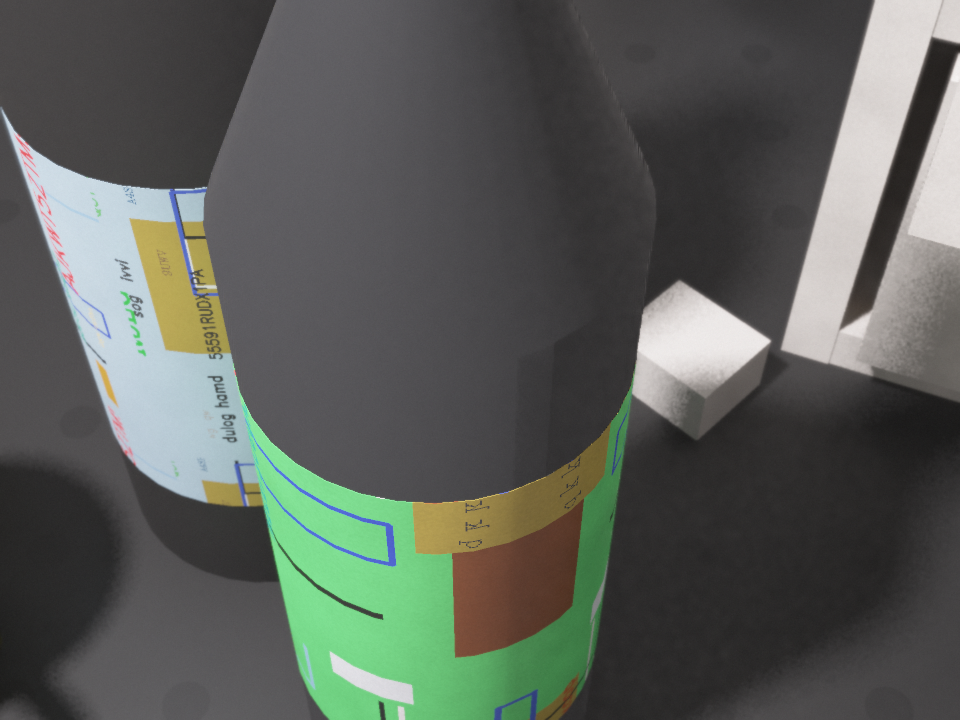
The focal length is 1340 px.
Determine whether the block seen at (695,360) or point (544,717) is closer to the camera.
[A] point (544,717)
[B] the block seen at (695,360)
A
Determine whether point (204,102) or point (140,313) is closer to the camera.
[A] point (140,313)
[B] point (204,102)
B
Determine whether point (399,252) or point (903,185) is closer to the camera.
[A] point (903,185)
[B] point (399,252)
B
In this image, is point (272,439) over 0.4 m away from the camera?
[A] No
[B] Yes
A
